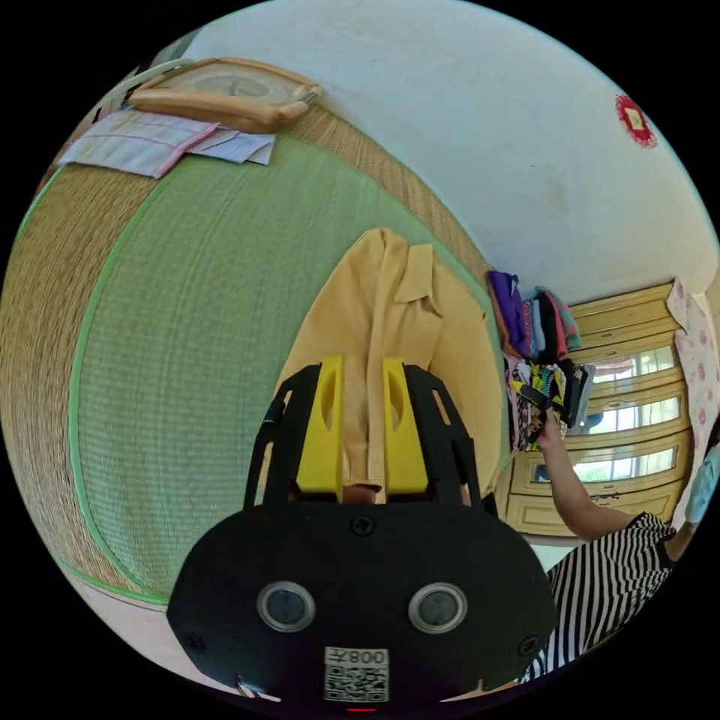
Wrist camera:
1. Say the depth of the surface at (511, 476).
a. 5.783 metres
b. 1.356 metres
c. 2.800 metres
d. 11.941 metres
b. 1.356 metres
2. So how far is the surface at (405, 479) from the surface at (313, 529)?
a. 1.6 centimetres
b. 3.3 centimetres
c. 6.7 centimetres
b. 3.3 centimetres
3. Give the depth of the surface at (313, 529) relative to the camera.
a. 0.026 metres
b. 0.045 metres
b. 0.045 metres
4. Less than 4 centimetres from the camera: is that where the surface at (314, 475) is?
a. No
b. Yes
a. No
